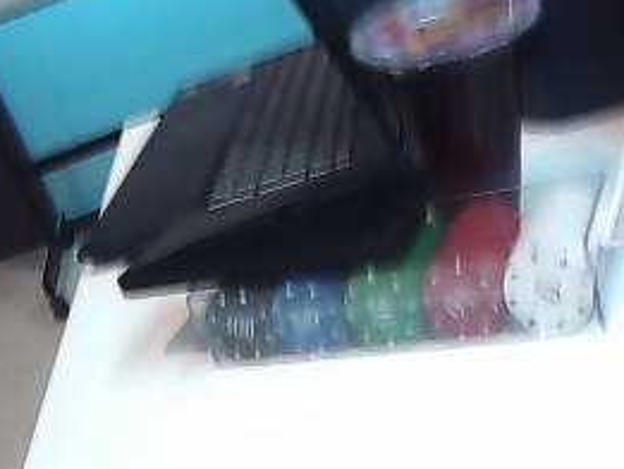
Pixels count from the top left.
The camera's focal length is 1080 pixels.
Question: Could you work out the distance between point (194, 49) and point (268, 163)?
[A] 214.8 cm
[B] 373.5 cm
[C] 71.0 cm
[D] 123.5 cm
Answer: A

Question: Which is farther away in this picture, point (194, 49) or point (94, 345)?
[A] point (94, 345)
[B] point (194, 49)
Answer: B

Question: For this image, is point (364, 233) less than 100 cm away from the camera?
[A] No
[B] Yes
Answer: B

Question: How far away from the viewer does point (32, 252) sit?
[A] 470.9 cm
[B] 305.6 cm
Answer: B

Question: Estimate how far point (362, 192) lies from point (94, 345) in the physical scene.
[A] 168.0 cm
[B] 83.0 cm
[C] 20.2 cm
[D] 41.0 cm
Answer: C

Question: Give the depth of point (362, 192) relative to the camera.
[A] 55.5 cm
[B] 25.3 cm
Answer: A

